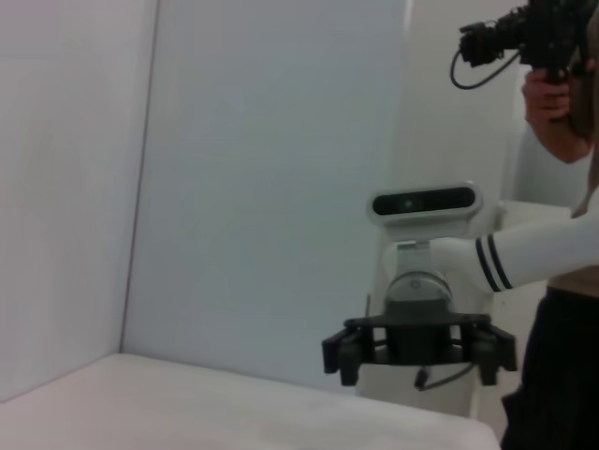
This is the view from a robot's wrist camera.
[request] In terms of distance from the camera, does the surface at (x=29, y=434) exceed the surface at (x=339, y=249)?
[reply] no
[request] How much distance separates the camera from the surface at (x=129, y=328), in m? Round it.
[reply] ~0.92 metres
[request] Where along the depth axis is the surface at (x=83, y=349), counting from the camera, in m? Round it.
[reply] ~0.82 metres
